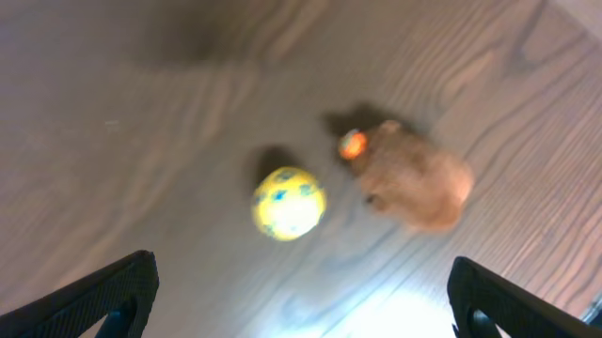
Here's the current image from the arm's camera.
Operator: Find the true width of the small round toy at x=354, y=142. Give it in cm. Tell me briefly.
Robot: Maybe 3.0 centimetres.
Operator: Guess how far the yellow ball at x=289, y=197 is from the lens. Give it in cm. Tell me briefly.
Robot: Roughly 27.2 centimetres.
